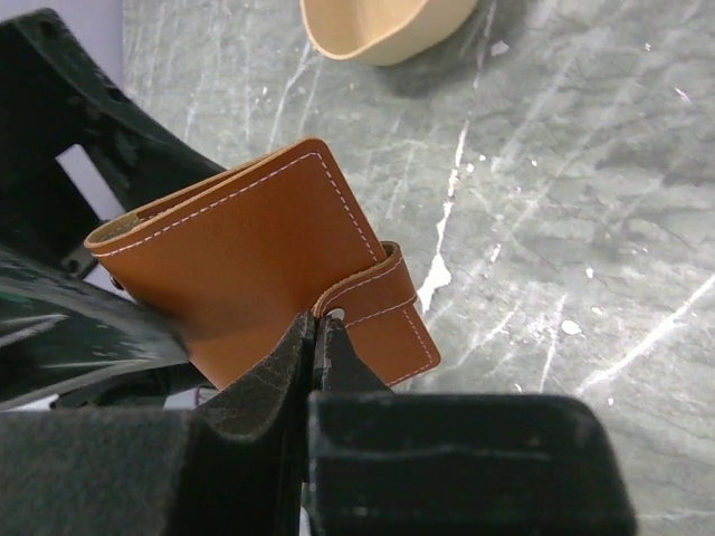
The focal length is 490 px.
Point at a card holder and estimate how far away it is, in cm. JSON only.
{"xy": [250, 250], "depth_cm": 13.7}
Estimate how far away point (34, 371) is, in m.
0.162
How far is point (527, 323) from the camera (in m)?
0.251
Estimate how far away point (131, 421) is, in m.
0.033
